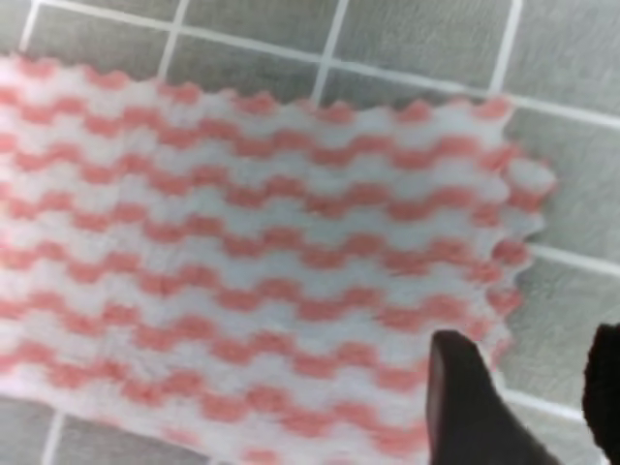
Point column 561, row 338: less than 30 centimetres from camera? yes
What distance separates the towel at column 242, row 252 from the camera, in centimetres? Looks like 16.6 centimetres.
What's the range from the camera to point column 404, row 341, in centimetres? It's about 15.7 centimetres away.
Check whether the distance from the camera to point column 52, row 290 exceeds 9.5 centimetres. yes
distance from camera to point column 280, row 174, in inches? It's 6.6 inches away.
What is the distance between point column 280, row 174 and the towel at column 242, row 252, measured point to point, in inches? My estimate is 1.0 inches.
